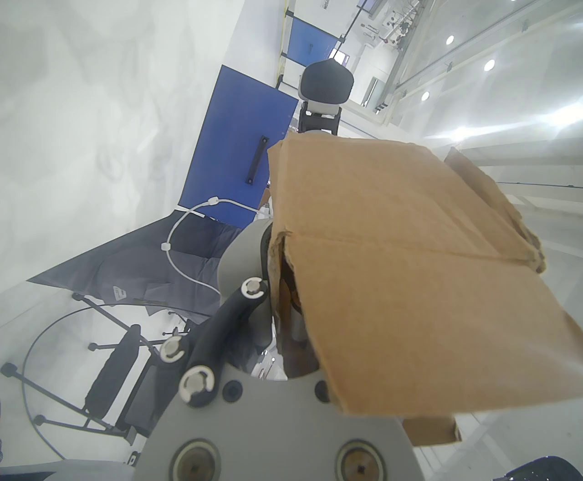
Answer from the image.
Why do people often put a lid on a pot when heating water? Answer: A lid keeps the heat in, so the water boils sooner.
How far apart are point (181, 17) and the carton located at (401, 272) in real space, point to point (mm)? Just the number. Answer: 398
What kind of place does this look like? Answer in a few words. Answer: A bright indoor workspace or lab
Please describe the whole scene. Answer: A brown cardboard box fills much of the view, right in front of a grey gripper with black parts. Behind it is a bright room with a pale floor, a blue panel with a black handle, a white cable and some dark furniture. Lights shine from the ceiling on the right.
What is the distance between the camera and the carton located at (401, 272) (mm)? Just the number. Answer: 77
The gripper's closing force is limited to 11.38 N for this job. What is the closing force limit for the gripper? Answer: 11.38 N
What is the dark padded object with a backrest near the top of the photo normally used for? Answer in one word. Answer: Sitting
